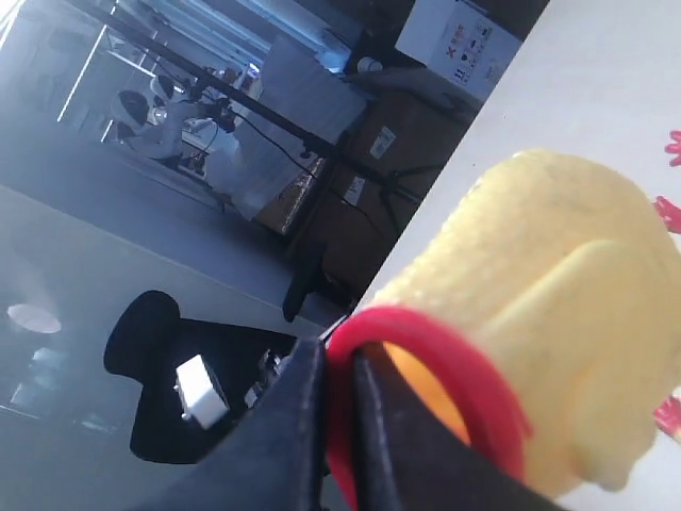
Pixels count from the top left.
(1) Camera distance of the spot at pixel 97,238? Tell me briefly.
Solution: It's 1.40 meters away.
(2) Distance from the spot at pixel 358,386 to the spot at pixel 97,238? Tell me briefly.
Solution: It comes to 1.46 meters.
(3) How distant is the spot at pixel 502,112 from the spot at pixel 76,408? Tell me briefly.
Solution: They're about 1.40 meters apart.
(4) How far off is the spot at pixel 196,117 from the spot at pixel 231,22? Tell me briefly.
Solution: They're about 0.62 meters apart.
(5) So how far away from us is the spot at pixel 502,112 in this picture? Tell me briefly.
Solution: Its depth is about 0.79 meters.
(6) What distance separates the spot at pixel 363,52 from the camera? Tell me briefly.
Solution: I'd estimate 2.10 meters.
